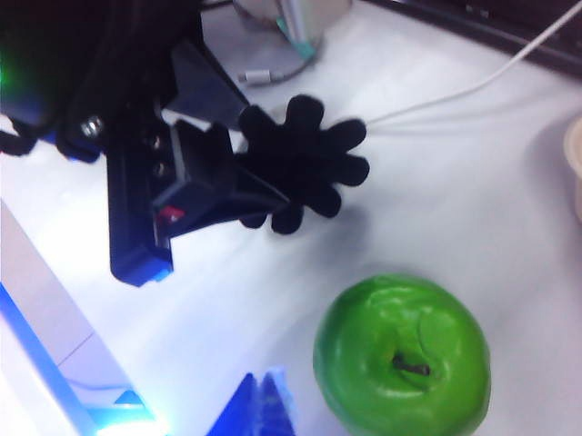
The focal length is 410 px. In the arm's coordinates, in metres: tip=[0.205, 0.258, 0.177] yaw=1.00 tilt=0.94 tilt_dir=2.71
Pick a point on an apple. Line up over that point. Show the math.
Apple: at (401, 353)
Going straight down, the gripper lands at: (318, 379)
Offset right in the picture ≈ 0.037 m
Offset up in the picture ≈ 0.012 m
Picture right, in the arm's axes = (cos(yaw), sin(yaw)) = (cos(1.00), sin(1.00)) = (0.540, 0.841)
Picture up, in the arm's axes = (-sin(yaw), cos(yaw)) = (-0.841, 0.540)
Move = offset right × picture right + offset up × picture up = 0.037 × (0.540, 0.841) + 0.012 × (-0.841, 0.540) = (0.010, 0.038) m
Target = tip + move = (0.205, 0.258) + (0.010, 0.038) = (0.215, 0.296) m
Distance to move = √(0.010² + 0.038²) = 0.039 m
Lined up before moving (within 0.02 m)? 0.039 ≥ 0.02, so no
